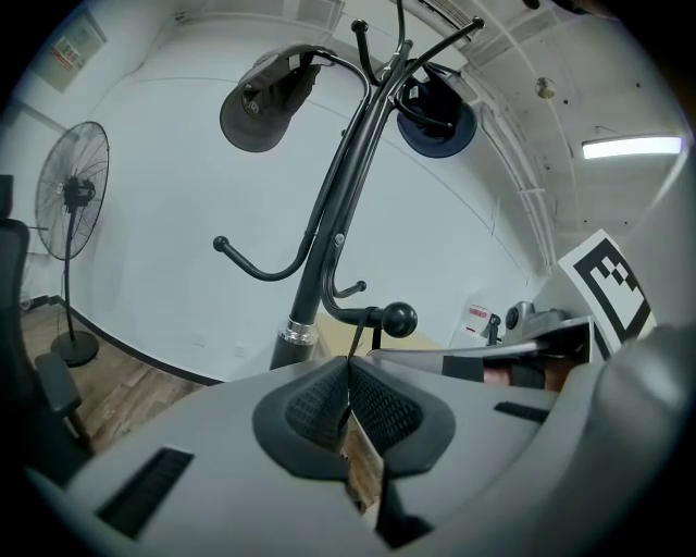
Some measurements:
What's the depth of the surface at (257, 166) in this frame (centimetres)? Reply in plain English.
It's 83.5 cm away.
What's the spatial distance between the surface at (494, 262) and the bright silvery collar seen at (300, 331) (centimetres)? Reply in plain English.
Somewhere around 285.2 cm.
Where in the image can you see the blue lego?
I can't spot any blue lego.
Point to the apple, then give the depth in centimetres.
I don't see the apple anywhere in the frame.
